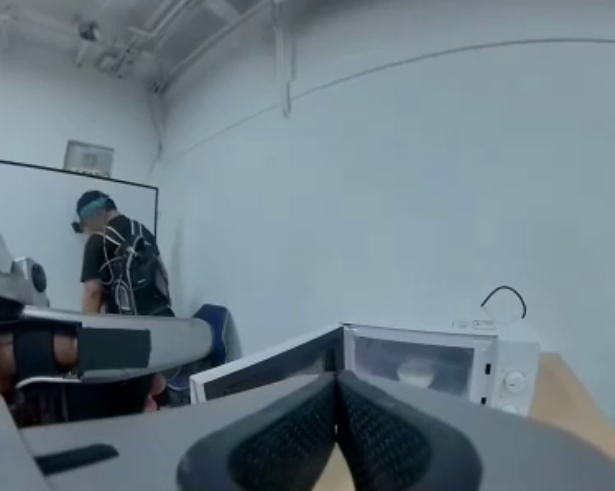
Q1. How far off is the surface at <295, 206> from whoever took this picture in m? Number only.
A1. 1.3

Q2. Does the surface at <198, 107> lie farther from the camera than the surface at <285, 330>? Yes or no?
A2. Yes.

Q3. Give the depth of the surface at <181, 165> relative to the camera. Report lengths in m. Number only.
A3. 2.0

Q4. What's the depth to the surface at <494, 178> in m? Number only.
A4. 0.8

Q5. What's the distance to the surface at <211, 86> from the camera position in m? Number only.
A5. 1.8

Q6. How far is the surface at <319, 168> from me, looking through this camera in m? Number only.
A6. 1.2

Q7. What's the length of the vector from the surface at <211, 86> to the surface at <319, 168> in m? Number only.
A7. 1.4

